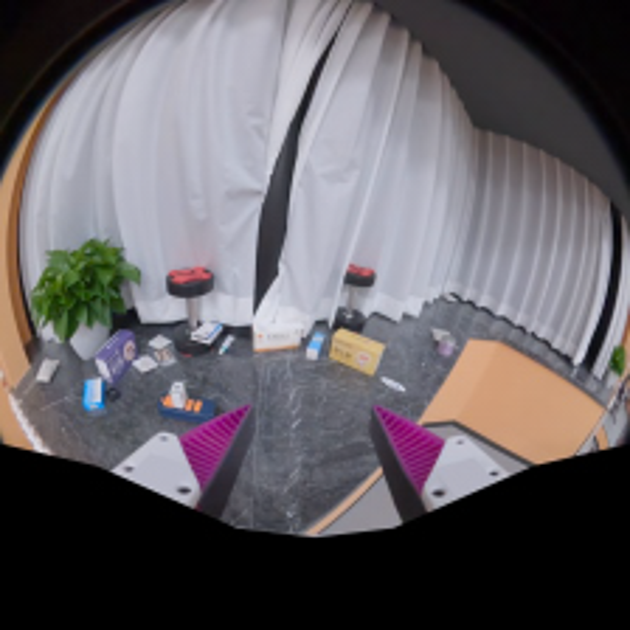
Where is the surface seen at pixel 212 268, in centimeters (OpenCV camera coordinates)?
(-34.0, -15.0, 75.5)

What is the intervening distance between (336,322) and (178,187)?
81.9 centimetres

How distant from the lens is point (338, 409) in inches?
26.18

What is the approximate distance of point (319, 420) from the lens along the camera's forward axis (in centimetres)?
61.7

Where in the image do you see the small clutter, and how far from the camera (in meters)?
[127,358], 0.621 meters

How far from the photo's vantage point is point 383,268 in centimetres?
109.7

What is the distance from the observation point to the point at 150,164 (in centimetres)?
47.8

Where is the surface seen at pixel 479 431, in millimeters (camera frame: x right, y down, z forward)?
(1362, 976, 1514)

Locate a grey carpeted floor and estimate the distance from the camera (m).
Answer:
[296,423], 0.599 m

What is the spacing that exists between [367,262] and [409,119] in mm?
685

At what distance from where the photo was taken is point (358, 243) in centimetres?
99.1

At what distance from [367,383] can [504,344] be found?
1207 millimetres

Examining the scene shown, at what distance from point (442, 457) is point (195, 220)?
0.767 meters

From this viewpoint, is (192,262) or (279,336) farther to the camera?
(279,336)

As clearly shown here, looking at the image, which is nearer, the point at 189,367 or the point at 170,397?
the point at 170,397

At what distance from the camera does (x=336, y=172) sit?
26.42 inches

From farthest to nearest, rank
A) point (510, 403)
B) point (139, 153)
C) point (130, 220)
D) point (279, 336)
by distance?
point (510, 403)
point (279, 336)
point (130, 220)
point (139, 153)

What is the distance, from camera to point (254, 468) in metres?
0.455

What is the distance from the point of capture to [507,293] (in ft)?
4.881
